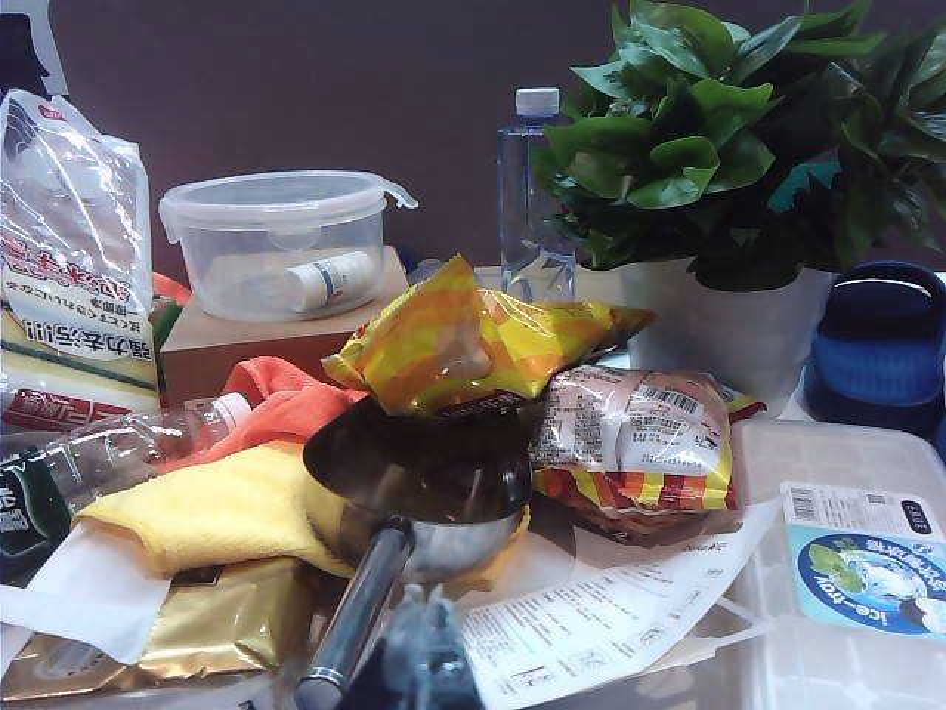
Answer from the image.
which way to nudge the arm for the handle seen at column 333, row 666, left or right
left
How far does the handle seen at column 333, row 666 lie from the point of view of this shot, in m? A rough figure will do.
about 0.22 m
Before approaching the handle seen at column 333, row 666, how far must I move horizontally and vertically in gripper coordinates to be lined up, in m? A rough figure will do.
0.04 m to the left, then 0.12 m down
